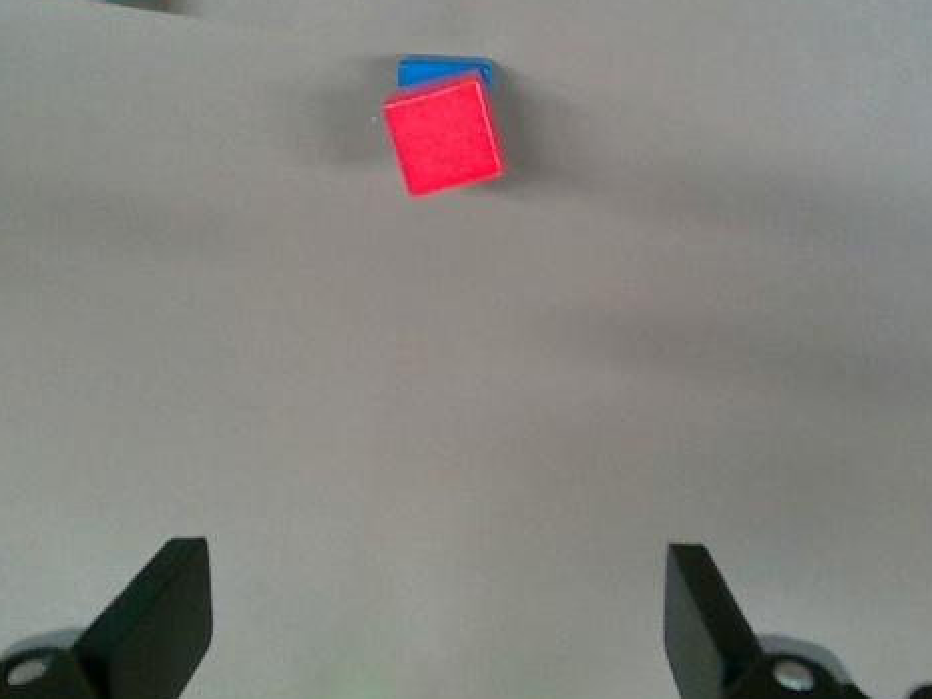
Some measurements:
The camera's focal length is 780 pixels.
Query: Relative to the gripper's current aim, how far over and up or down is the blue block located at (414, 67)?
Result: Left by 3 cm, up by 14 cm.
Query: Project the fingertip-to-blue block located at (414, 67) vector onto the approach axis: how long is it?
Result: 28 cm.
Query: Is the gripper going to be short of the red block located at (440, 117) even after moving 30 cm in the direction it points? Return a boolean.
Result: False
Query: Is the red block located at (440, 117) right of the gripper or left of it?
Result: Left.
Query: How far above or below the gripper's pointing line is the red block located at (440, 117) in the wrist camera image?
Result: Up by 11 cm.
